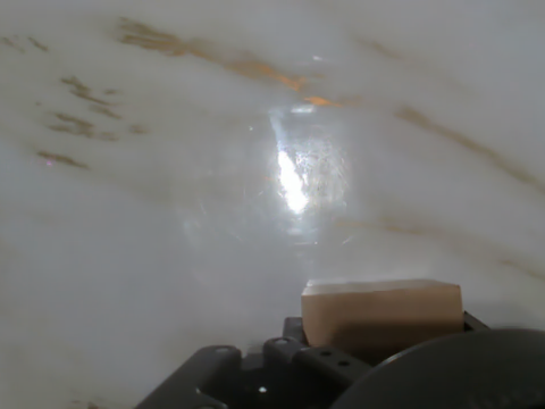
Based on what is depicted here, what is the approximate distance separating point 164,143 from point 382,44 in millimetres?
121

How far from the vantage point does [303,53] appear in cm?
26.2

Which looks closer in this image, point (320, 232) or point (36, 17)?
point (320, 232)

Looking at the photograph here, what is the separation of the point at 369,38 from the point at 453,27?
0.042m

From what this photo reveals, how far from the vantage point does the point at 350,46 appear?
10.22 inches

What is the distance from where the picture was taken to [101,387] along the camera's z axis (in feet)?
0.833

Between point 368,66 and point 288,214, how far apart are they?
0.084 metres

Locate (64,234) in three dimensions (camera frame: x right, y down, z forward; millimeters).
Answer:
(-105, 15, 264)

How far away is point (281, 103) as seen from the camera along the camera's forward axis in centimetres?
26.0

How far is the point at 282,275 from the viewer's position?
0.251 meters

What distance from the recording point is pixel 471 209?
24.6 cm

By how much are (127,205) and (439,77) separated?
0.554 feet

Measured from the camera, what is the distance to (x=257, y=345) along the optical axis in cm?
24.4

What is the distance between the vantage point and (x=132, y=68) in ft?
0.884

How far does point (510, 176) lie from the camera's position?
246mm

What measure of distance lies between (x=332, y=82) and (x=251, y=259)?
9.8 centimetres

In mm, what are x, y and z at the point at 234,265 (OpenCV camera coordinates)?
(-19, 30, 254)

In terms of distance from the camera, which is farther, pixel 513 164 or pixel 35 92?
pixel 35 92

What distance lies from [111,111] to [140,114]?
0.015 meters

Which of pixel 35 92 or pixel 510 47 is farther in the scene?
pixel 35 92

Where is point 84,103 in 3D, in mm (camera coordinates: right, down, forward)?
(-97, -52, 270)
